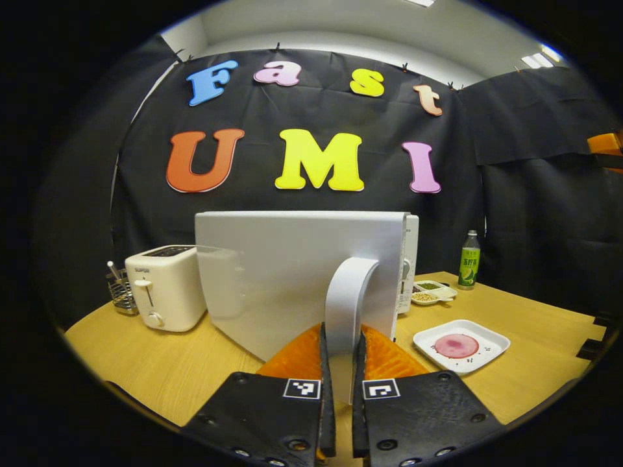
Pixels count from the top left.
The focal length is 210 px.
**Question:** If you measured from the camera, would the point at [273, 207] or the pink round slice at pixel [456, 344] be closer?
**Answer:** the pink round slice at pixel [456, 344]

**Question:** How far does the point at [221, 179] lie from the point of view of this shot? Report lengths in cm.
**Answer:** 70.0 cm

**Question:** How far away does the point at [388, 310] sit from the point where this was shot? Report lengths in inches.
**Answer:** 5.0 in

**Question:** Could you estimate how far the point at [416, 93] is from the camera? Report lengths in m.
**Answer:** 0.778 m

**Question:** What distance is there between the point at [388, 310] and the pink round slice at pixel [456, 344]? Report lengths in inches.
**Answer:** 11.0 in

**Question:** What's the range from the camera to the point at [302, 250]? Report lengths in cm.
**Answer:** 16.1 cm

